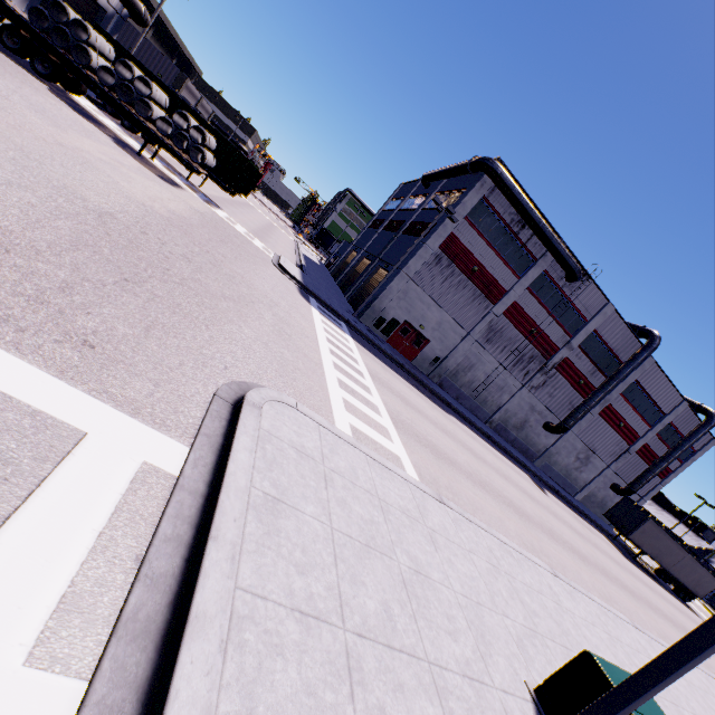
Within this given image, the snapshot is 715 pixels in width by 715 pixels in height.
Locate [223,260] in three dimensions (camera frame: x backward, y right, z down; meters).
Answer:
(-13.20, -4.93, -3.57)

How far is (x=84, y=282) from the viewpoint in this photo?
5648 mm

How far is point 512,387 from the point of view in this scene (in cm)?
3250

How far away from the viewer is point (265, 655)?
2805 mm

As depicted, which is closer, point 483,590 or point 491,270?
point 483,590

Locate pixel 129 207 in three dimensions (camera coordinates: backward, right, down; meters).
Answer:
(-10.27, -6.57, -4.32)

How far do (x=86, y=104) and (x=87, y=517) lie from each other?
2523 centimetres

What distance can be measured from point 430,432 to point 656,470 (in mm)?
37132

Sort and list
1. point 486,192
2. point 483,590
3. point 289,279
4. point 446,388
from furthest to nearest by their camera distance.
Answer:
point 446,388
point 486,192
point 289,279
point 483,590

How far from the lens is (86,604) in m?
2.50

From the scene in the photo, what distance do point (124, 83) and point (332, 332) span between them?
49.1 feet

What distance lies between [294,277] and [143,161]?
9.16m

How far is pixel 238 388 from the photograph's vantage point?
20.6ft

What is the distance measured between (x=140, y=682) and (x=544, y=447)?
39838 mm

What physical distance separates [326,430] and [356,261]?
3587 centimetres

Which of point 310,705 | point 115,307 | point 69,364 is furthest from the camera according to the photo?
point 115,307

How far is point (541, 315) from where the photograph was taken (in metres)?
30.3

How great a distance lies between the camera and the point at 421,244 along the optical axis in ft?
87.1

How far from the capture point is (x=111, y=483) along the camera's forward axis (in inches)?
131

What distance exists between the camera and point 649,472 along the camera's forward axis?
3762 cm

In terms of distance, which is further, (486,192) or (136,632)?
(486,192)

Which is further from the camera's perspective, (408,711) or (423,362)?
(423,362)

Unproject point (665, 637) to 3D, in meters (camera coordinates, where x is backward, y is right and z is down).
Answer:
(-15.60, 13.43, 12.21)
